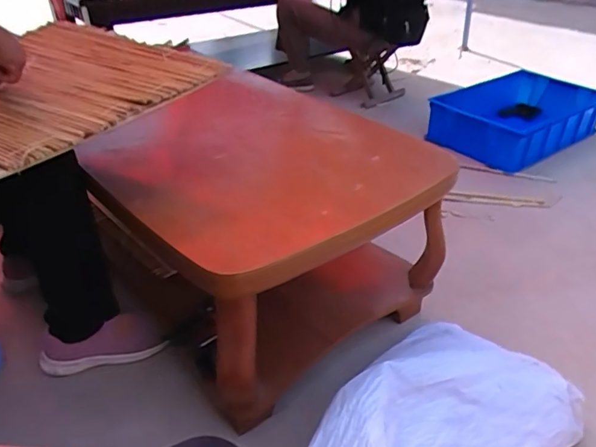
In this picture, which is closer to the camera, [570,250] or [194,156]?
[194,156]

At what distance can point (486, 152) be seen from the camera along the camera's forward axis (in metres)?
1.663

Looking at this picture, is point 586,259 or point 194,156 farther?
point 586,259

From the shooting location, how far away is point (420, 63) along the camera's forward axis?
242.8 cm

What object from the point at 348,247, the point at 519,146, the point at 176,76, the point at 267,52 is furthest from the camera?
the point at 267,52

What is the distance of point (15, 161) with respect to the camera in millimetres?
617

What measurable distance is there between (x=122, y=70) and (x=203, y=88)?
17.3 centimetres

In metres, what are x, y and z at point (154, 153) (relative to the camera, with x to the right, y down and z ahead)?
(-0.278, -0.136, 0.939)

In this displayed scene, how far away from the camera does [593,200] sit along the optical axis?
4.822ft

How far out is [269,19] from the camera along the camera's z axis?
2179 millimetres

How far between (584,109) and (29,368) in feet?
6.107

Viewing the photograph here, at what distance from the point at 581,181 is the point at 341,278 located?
3.046 feet

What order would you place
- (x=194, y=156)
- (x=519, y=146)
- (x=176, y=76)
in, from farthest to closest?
1. (x=519, y=146)
2. (x=194, y=156)
3. (x=176, y=76)

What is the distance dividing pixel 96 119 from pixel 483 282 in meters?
0.901

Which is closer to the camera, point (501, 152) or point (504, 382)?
point (504, 382)

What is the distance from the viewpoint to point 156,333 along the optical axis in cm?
95.9

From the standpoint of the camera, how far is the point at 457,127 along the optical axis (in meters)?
1.622

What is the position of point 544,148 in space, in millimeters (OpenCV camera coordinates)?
(853, -260, 1645)

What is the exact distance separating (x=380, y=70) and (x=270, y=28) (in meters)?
0.650

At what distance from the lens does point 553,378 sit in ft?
2.614

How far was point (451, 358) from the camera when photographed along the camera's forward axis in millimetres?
768

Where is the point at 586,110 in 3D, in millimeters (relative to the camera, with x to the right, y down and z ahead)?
(1042, -408, 1713)

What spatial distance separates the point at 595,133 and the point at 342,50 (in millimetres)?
1085
